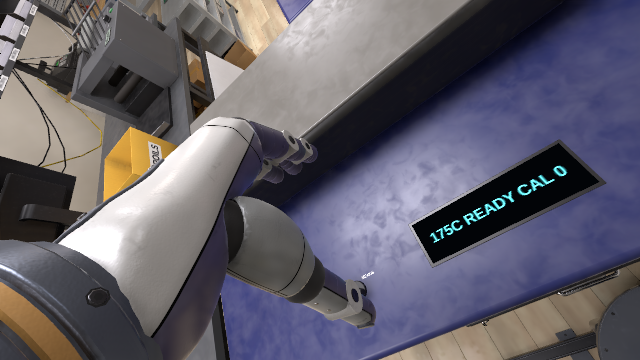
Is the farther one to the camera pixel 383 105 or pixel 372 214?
pixel 372 214

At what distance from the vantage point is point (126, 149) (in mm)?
1187

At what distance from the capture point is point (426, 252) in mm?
464

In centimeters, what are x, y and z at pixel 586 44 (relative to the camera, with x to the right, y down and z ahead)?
(39.7, -20.2, 42.4)

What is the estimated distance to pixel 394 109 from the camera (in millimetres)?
519

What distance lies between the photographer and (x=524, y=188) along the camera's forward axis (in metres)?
0.414

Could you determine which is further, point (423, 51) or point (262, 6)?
point (262, 6)

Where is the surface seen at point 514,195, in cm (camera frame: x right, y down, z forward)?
(28.5, 2.3, 41.8)

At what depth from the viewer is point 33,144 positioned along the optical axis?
2.831 meters

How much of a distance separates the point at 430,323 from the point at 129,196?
1.538 ft

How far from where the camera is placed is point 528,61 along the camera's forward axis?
0.463 meters

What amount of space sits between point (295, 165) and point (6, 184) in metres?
1.495

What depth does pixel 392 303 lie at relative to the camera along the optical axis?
0.473 meters

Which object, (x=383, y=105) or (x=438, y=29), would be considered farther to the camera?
(x=383, y=105)

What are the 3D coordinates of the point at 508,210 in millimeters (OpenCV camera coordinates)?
(276, 45, 417)

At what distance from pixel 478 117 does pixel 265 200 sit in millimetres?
438

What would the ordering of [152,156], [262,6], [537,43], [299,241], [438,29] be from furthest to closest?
[262,6] → [152,156] → [537,43] → [438,29] → [299,241]

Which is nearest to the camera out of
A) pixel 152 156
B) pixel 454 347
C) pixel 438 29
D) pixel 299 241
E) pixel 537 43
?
pixel 299 241

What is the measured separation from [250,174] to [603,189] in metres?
0.466

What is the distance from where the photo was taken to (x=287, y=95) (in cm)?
56.5

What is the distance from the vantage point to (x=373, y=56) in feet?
1.536

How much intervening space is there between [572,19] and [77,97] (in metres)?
1.857

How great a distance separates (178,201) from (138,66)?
1.641 m
